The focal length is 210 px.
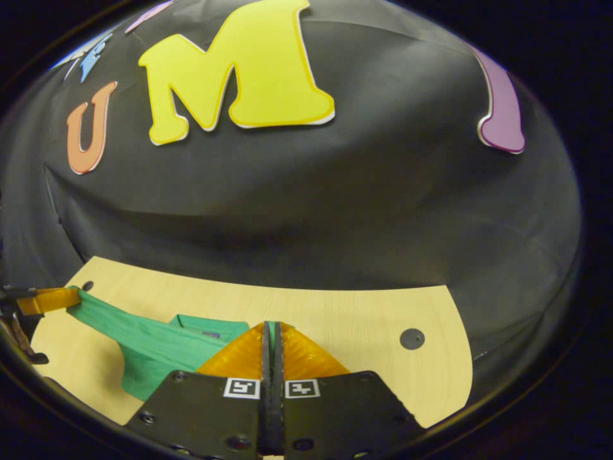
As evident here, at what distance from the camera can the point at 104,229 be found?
17.45 inches

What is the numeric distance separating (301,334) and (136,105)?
0.507m

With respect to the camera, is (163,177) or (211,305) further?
(211,305)

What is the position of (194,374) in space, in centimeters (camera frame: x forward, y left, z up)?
(5.4, 4.3, -6.8)

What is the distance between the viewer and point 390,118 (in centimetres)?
22.0

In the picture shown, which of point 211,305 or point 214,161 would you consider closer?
point 214,161

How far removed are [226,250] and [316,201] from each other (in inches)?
9.40

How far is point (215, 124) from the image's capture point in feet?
0.840

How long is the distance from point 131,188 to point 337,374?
529 millimetres

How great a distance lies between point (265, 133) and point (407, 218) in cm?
27.3

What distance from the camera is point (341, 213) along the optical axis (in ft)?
1.092

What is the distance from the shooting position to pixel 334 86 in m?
0.205

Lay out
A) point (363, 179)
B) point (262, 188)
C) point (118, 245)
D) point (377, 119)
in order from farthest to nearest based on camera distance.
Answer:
point (118, 245)
point (262, 188)
point (363, 179)
point (377, 119)

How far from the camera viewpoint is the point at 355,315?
35.6cm

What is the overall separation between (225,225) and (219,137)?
0.634 ft

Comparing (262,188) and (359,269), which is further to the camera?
(359,269)

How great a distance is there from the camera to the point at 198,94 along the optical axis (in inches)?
8.67

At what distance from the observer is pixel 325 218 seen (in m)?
0.343

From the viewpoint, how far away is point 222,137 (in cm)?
27.0

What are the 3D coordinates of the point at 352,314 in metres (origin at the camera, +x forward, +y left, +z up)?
(0.358, -0.093, -0.180)

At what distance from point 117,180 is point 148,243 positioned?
22.4 cm

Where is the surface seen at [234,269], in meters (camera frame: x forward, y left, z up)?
(0.460, 0.171, -0.107)

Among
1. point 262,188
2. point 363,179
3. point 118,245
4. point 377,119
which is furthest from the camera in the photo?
point 118,245
